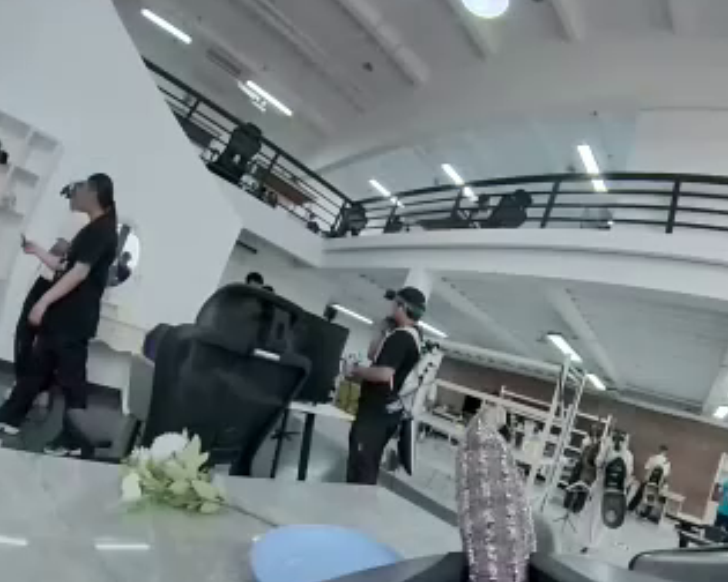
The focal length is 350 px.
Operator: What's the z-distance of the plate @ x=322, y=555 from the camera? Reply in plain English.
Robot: Approximately 1.6 ft.
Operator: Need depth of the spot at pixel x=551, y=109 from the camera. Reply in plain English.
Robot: The camera is 12.3 ft from the spot at pixel x=551, y=109.
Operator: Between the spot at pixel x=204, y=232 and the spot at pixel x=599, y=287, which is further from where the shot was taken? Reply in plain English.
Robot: Looks like the spot at pixel x=204, y=232.
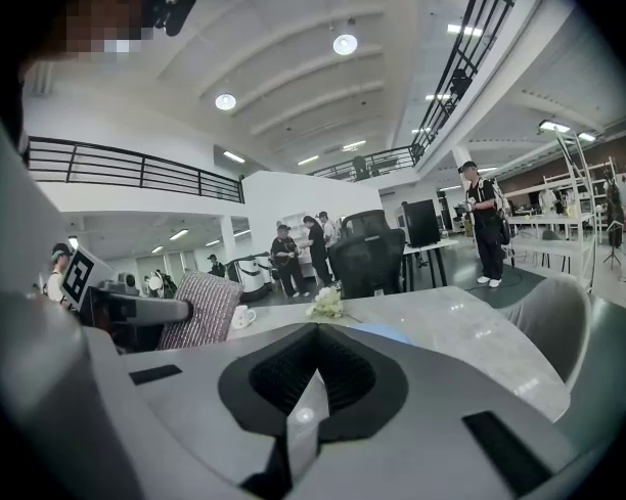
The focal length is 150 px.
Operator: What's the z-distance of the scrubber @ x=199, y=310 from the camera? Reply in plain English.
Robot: Approximately 0.5 ft.
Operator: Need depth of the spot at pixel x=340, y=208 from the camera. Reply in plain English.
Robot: The camera is 12.3 ft from the spot at pixel x=340, y=208.
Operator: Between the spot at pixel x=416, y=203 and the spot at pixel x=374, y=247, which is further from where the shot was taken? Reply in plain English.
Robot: Looks like the spot at pixel x=416, y=203.
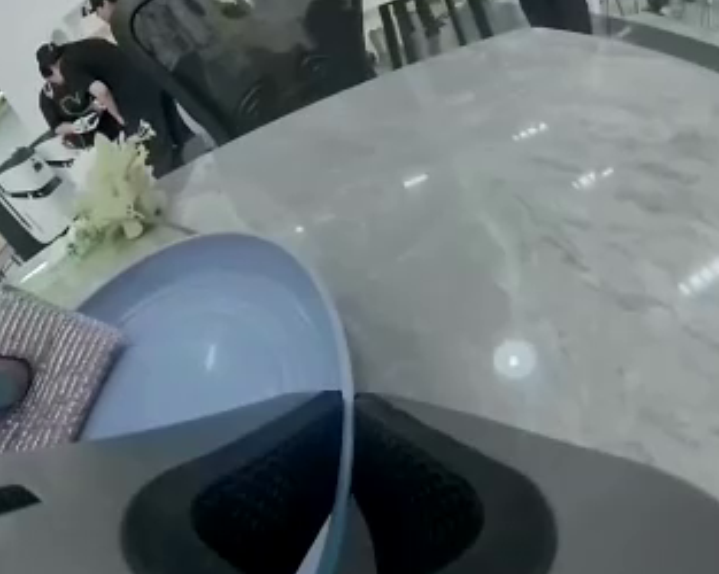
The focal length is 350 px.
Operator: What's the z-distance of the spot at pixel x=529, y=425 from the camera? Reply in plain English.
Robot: Approximately 0.3 ft.
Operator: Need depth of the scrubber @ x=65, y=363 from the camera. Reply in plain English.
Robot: The camera is 0.6 ft from the scrubber @ x=65, y=363.
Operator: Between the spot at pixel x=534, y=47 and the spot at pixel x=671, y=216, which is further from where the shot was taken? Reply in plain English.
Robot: Looks like the spot at pixel x=534, y=47.
